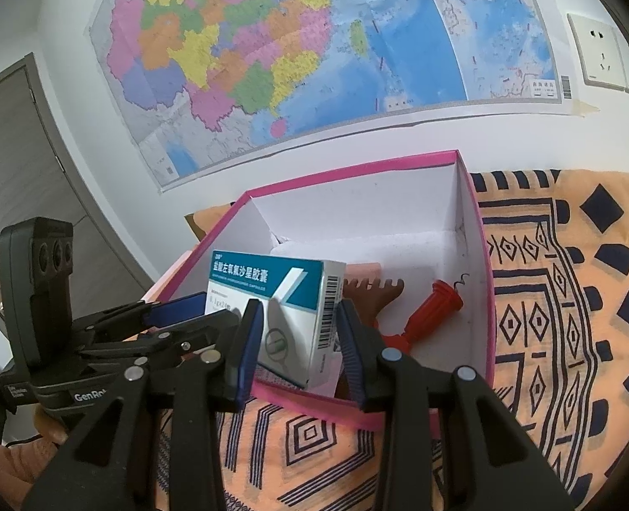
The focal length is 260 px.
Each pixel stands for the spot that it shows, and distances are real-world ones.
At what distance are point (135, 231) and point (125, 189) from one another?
31.9cm

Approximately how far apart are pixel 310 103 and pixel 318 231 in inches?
7.35

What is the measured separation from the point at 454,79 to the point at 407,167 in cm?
12.8

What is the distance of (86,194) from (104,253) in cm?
34.4

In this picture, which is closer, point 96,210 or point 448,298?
point 448,298

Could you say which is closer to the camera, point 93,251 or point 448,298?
point 448,298

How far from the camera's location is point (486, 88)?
197mm

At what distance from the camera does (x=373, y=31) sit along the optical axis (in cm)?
20.8

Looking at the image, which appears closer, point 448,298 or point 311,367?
point 311,367

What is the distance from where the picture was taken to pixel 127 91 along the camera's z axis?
0.432 metres

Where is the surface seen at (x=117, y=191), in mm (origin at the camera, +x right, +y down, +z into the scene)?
(-864, -272, 871)

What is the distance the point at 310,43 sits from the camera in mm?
247

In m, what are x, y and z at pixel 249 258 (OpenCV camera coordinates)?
(-0.041, 0.002, 0.161)

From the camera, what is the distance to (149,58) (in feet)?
1.111

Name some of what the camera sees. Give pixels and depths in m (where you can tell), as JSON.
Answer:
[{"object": "map", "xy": [308, 62], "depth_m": 0.270}, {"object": "orange cloth", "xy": [560, 314]}, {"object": "red corkscrew", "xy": [430, 314], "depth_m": 0.206}, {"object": "brown comb", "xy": [376, 293], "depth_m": 0.245}, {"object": "pink-rimmed carton", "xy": [487, 297], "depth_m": 0.117}]

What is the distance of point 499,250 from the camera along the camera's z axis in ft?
0.797

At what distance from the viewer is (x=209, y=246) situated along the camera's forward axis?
0.307m

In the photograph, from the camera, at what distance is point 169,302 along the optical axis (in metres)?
0.178
